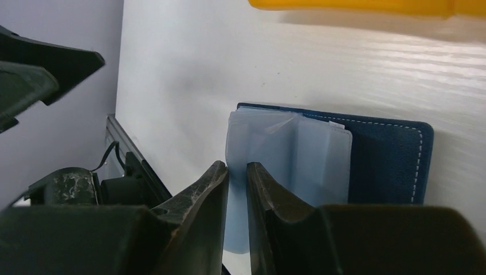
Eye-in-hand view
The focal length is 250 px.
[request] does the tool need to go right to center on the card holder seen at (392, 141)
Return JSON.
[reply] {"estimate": true}
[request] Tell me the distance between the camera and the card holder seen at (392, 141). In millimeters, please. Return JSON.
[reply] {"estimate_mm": 130}
